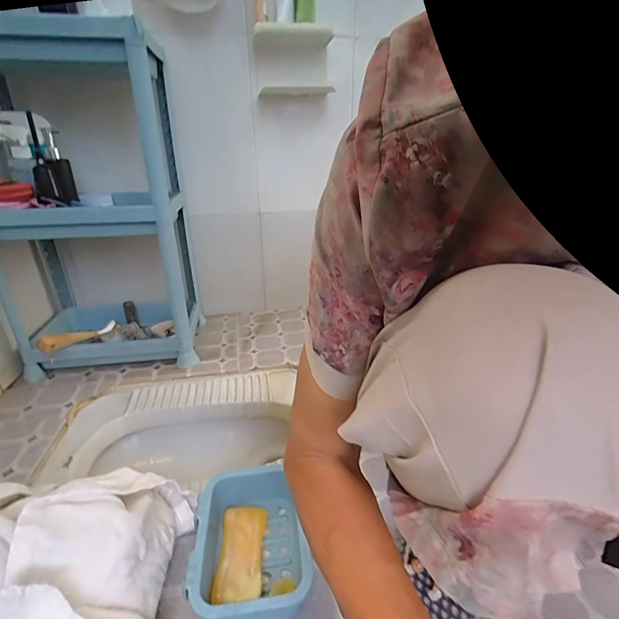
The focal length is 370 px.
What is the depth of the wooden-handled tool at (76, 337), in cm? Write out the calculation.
Edges: (36, 346), (116, 327)
Actual span across the line of sight: about 18.3 cm
Span in pixels = sqrt((116 - 36)^2 + (346 - 327)^2) = 82 px
Distance from the camera = focal length * actual span / span in pixels = 370 * 18.3 / 82 = 82.6 cm
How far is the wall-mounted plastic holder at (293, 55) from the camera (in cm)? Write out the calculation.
Edges: (253, 37), (333, 37)
Actual span across the line of sight: about 18.5 cm
Span in pixels = 333 - 253 = 80 px
Distance from the camera = focal length * actual span / span in pixels = 370 * 18.5 / 80 = 85.6 cm
